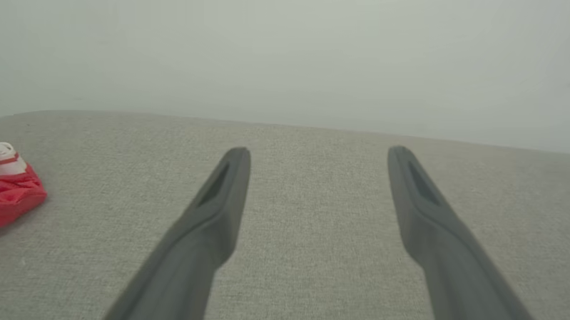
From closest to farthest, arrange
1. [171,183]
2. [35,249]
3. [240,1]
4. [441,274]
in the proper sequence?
[441,274]
[35,249]
[171,183]
[240,1]

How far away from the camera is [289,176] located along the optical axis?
14.57 inches

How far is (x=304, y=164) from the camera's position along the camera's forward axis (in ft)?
1.288

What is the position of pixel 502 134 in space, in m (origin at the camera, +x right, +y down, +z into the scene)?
(0.442, -0.051, 0.659)

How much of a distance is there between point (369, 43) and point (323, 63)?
0.286ft

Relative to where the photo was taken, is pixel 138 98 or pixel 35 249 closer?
pixel 35 249

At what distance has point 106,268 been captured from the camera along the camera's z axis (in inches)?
10.45

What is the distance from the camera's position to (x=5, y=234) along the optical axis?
289mm

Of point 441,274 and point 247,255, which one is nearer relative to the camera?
point 441,274

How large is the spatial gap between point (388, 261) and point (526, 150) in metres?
0.352

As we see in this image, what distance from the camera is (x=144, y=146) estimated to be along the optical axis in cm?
40.8

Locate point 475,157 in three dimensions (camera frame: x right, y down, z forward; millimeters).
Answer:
(255, -2, 443)

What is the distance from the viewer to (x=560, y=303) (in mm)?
250

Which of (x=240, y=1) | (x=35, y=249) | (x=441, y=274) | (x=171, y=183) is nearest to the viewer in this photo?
(x=441, y=274)

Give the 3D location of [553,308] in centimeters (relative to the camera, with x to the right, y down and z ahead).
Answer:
(20.5, 11.5, 24.7)

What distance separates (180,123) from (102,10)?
264mm

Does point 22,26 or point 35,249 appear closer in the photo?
point 35,249

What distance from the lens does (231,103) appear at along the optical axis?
2.120 ft

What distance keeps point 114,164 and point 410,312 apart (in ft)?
1.005

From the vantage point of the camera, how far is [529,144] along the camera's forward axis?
2.184ft

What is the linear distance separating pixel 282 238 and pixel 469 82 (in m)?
0.506

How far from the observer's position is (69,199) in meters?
0.325

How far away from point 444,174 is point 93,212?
0.357 metres
